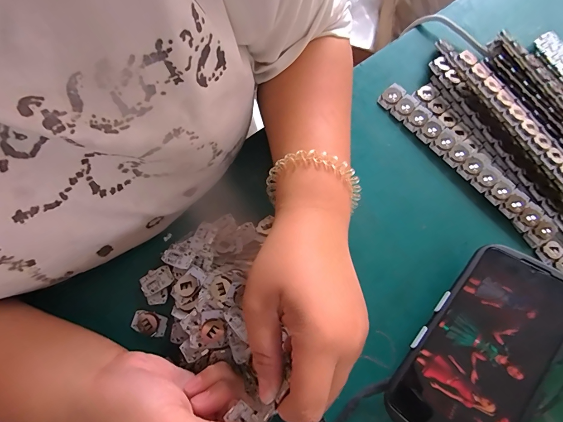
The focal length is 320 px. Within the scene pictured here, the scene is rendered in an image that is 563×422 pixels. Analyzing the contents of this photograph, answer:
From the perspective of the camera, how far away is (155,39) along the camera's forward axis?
16.7 cm

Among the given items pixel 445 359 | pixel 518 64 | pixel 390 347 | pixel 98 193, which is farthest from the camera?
pixel 518 64

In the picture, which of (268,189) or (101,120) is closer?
(101,120)

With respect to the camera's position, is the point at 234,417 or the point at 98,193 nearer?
the point at 234,417

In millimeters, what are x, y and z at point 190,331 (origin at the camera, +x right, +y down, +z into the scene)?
(-74, 97, 256)

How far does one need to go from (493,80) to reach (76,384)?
431mm

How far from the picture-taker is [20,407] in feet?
0.635

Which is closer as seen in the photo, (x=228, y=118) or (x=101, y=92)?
(x=101, y=92)

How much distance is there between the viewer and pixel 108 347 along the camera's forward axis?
0.727 ft

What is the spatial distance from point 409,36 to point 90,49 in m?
0.338

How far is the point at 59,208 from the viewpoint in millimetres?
201

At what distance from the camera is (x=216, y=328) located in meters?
0.248

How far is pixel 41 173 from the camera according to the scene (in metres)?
0.187

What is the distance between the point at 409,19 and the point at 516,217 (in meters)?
0.906

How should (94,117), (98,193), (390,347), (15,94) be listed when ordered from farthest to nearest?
(390,347), (98,193), (94,117), (15,94)

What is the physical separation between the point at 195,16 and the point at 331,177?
125 mm

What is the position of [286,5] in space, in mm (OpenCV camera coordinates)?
(3, -128, 197)

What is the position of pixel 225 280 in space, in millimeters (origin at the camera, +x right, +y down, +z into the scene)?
(-44, 55, 250)

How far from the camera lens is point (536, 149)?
12.14 inches

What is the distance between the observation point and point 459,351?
0.833 feet

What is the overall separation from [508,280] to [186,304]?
27.4 centimetres

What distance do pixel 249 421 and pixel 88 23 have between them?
23.4cm

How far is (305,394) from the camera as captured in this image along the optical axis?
0.158 metres
